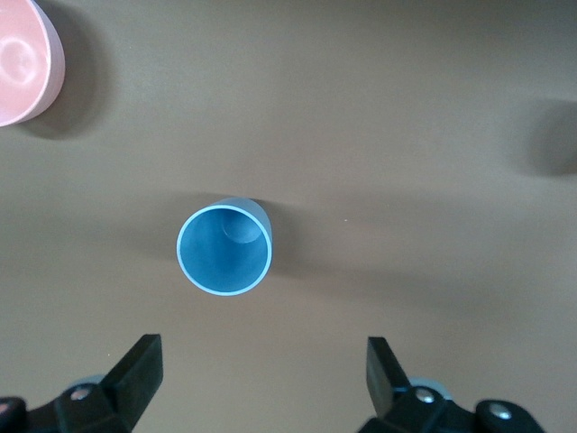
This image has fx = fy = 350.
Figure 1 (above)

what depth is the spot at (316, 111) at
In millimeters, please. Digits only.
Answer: 364
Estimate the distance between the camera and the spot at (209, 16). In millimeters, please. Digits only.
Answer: 345
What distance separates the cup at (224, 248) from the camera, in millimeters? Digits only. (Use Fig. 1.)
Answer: 374
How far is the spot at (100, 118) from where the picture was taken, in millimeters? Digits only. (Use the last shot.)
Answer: 369
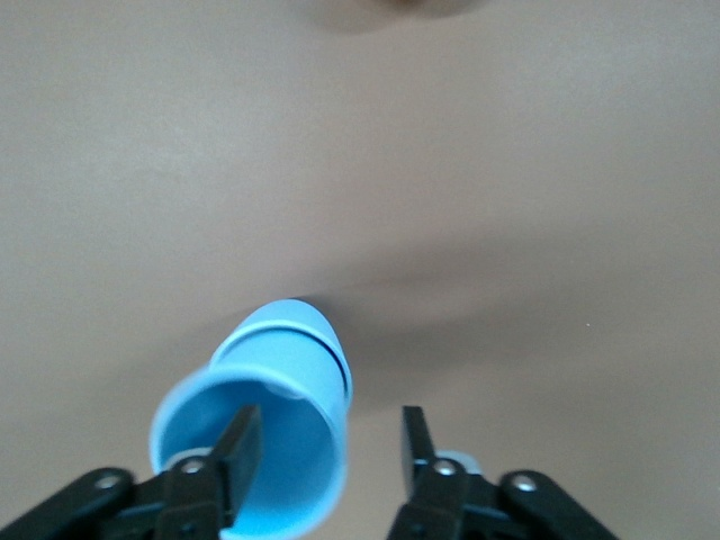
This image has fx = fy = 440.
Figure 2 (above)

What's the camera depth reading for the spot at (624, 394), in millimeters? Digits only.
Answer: 377
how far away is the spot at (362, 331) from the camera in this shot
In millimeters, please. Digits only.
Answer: 342
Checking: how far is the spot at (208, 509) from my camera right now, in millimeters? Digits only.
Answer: 92
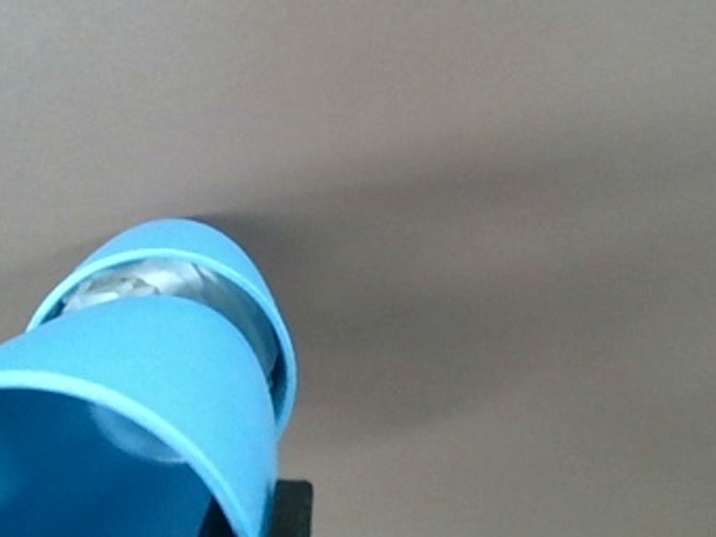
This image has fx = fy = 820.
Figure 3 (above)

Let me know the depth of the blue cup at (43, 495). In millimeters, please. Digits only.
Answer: 190
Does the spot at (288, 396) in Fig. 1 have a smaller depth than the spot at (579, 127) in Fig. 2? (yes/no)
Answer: No
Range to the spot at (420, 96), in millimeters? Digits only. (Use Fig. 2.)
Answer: 317
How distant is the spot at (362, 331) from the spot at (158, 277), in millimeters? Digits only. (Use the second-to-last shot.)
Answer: 158
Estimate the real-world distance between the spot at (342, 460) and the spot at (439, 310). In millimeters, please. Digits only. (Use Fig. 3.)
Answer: 79
